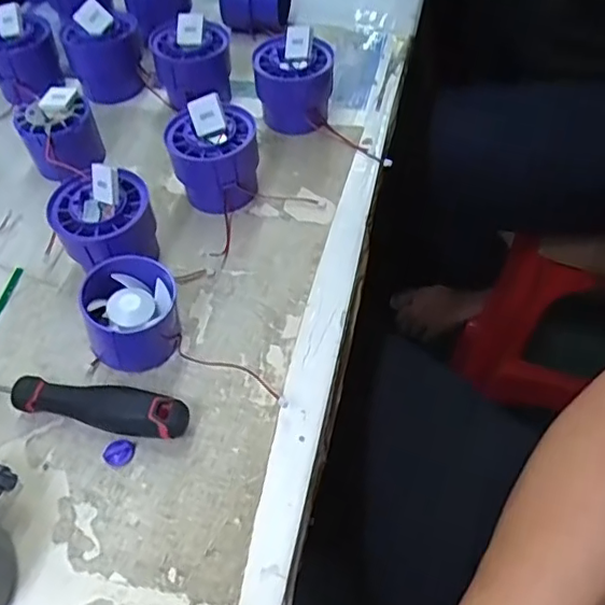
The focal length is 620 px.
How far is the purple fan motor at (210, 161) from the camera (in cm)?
38.8
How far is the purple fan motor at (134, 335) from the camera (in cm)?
33.2
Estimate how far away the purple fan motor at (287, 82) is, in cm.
43.2
